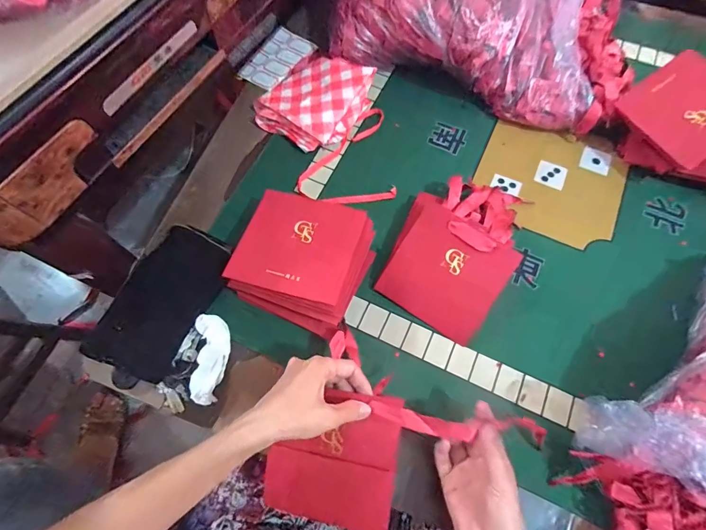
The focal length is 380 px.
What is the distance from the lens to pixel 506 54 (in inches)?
22.42

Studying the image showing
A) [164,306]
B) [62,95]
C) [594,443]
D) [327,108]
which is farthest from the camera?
[327,108]

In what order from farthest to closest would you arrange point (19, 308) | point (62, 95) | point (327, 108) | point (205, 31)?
point (19, 308), point (327, 108), point (205, 31), point (62, 95)

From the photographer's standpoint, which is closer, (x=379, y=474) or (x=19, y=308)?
(x=379, y=474)

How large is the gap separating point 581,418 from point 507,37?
20.80 inches

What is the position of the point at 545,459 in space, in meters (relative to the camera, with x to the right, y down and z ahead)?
(0.218, 0.220, 0.431)

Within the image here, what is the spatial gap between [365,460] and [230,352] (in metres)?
0.218

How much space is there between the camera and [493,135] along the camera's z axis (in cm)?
61.5

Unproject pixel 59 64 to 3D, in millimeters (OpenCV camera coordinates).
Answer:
(-260, -178, 337)

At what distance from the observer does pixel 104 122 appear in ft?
1.303

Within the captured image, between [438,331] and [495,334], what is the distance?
7.6 centimetres

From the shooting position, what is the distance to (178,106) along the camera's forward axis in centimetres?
46.9

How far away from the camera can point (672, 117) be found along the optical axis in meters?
0.533

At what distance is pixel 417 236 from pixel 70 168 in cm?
39.0

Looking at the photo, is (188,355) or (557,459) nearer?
(557,459)

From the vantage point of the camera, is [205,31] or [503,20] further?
[503,20]

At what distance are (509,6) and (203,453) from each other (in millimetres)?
688

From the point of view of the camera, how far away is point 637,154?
56.6 centimetres

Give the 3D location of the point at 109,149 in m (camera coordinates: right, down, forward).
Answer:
(-0.271, -0.129, 0.423)

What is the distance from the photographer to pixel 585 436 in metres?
0.420

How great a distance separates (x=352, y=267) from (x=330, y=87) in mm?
301

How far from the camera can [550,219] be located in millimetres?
564

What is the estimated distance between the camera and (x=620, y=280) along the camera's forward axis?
52.3 cm
